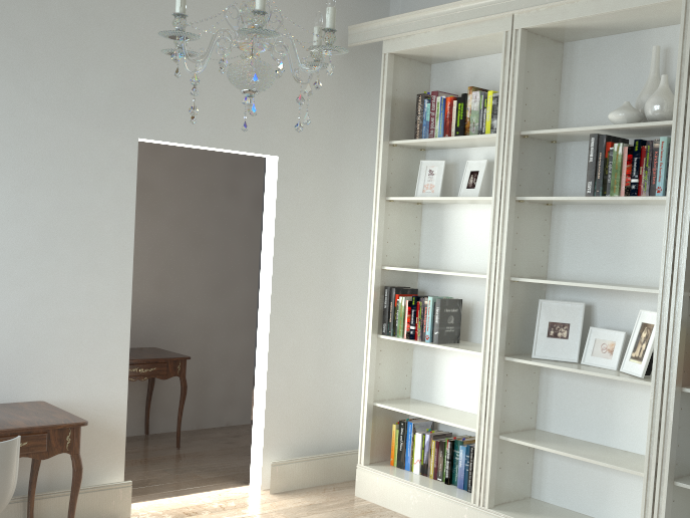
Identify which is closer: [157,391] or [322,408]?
[322,408]

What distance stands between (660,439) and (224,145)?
2.77 metres

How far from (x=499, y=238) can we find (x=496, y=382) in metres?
0.74

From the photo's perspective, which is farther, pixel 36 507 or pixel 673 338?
pixel 36 507

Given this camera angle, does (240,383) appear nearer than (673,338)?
No

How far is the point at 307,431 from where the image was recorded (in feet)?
18.1

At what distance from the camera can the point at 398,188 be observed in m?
5.36

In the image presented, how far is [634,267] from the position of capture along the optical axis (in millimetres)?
4366

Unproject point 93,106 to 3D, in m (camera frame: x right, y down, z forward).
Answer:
(-1.27, -0.77, 4.53)

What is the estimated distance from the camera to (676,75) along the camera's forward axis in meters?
3.82

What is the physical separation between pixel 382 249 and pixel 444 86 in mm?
1051

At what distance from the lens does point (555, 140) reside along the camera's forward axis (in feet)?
15.2

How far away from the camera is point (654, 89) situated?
13.7ft

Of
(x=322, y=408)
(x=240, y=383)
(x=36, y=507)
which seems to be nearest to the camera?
(x=36, y=507)

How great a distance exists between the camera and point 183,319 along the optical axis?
6.76 meters

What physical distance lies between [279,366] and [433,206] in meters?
1.35

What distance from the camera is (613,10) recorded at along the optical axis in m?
4.08

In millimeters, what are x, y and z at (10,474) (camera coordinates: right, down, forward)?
(-1270, 816, 3334)

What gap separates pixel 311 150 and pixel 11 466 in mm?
2758

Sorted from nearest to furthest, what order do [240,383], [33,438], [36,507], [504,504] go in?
[33,438], [36,507], [504,504], [240,383]

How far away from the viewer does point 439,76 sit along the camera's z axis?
543 centimetres

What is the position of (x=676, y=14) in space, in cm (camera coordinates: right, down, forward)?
(150, -110, 408)

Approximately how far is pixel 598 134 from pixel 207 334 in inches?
147
